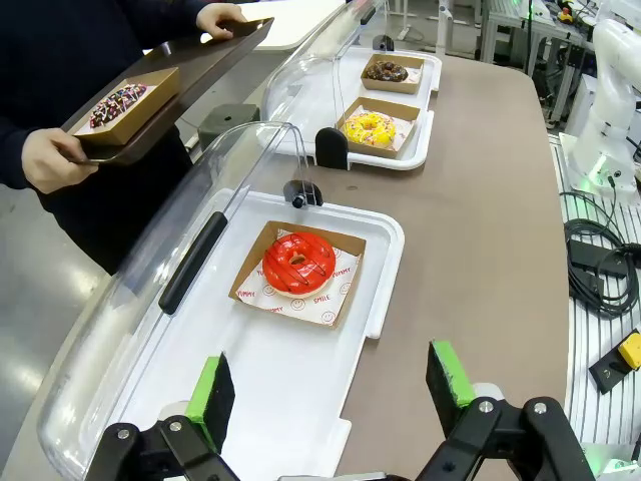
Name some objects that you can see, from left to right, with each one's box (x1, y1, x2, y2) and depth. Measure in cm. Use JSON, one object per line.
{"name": "clear plastic lid", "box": [38, 122, 316, 480], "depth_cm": 22.6}
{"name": "white plastic tray", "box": [109, 192, 404, 481], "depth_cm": 39.3}
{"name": "brown cardboard box", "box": [228, 220, 366, 329], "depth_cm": 47.6}
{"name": "clear plastic lid", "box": [261, 0, 388, 148], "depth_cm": 54.1}
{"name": "red frosted donut", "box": [262, 232, 336, 298], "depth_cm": 44.5}
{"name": "white plastic tray", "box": [278, 46, 442, 170], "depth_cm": 56.0}
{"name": "brown cardboard box", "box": [337, 97, 421, 158], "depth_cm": 66.1}
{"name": "yellow frosted donut", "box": [343, 112, 396, 148], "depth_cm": 62.0}
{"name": "brown cardboard box", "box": [361, 54, 424, 94], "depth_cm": 79.4}
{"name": "chocolate donut", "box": [366, 61, 409, 82], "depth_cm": 73.6}

